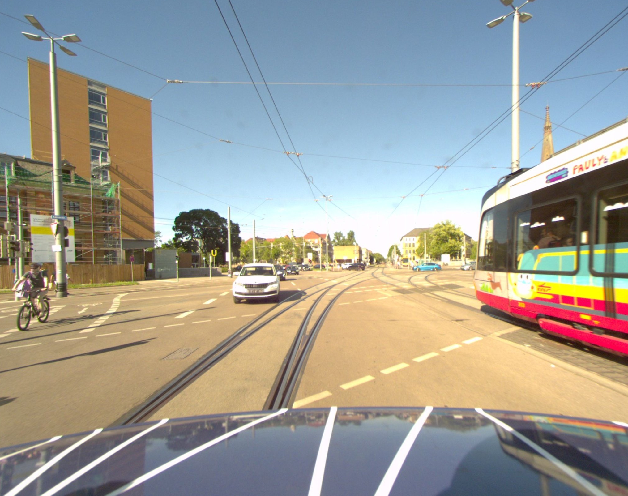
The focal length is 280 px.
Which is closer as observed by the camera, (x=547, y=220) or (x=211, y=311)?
(x=547, y=220)

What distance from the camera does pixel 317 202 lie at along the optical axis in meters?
17.9

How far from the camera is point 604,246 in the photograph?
367 cm

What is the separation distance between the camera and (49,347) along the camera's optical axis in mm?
6818

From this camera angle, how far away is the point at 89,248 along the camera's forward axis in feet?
111

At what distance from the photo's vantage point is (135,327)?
27.9ft

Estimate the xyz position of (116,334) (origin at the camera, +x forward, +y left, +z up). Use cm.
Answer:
(778, 520, -233)

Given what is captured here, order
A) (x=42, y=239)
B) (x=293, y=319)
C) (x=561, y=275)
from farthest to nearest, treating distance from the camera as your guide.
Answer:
(x=42, y=239)
(x=293, y=319)
(x=561, y=275)

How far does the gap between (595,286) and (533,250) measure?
1.50 metres

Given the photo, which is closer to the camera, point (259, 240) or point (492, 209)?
point (492, 209)

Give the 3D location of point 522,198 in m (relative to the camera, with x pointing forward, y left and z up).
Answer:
(5.32, -4.13, 0.97)

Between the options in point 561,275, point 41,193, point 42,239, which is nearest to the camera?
point 561,275

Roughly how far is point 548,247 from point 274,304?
9560 mm

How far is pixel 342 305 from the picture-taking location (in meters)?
11.0

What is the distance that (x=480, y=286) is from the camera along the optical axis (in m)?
7.21

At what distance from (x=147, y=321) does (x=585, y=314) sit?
35.5 feet

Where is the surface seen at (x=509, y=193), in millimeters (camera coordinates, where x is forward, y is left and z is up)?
(5774, -4184, 1157)

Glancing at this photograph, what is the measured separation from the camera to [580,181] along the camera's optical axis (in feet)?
13.3

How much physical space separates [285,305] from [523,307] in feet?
27.5

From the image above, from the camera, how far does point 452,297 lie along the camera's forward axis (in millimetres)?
12119

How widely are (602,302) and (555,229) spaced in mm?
1383

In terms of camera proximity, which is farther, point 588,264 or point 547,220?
point 547,220

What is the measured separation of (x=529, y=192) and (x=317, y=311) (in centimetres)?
705
